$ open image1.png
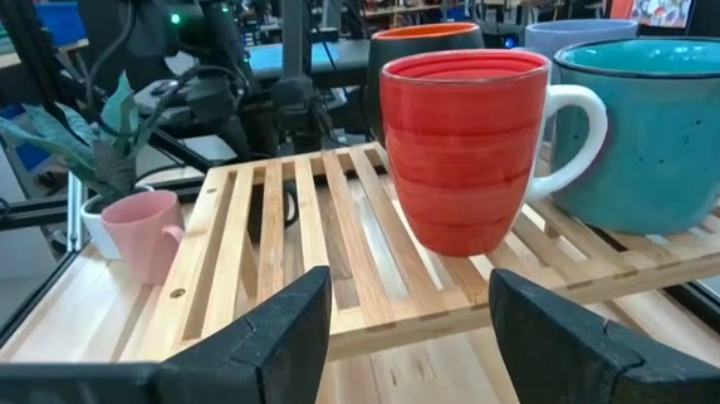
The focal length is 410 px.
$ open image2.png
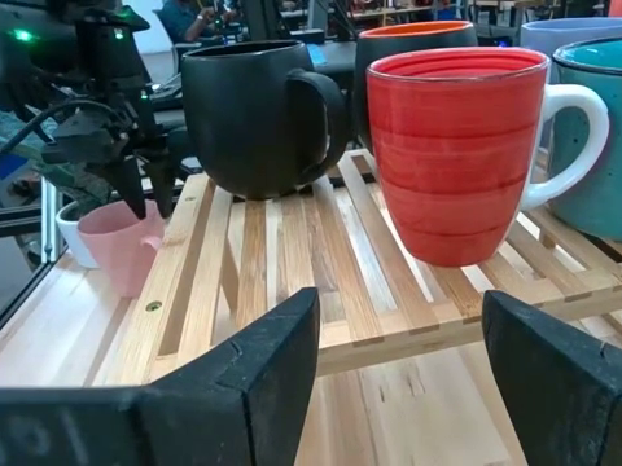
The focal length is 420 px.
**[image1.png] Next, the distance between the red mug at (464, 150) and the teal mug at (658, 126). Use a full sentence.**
Measured point to point, the red mug at (464, 150) and the teal mug at (658, 126) are 10.8 cm apart.

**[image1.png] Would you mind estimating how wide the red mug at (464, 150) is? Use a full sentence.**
The width across the red mug at (464, 150) works out to 11.9 cm.

